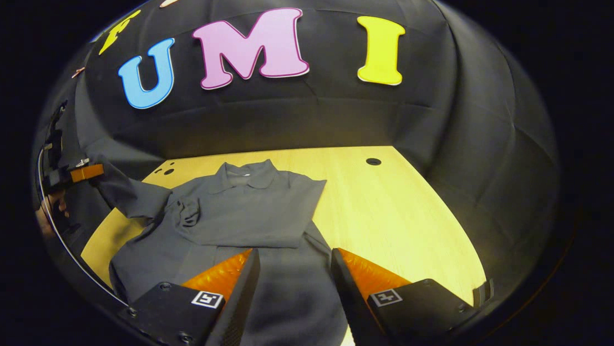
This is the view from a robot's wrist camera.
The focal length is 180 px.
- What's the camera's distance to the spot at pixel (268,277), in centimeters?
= 24.8
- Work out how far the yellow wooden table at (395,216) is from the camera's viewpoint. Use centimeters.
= 35.9
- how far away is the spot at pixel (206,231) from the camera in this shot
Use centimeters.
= 33.4
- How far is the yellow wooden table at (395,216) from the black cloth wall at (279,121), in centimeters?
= 49.9
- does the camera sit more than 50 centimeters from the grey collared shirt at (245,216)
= No
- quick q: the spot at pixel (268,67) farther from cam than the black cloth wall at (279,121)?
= No
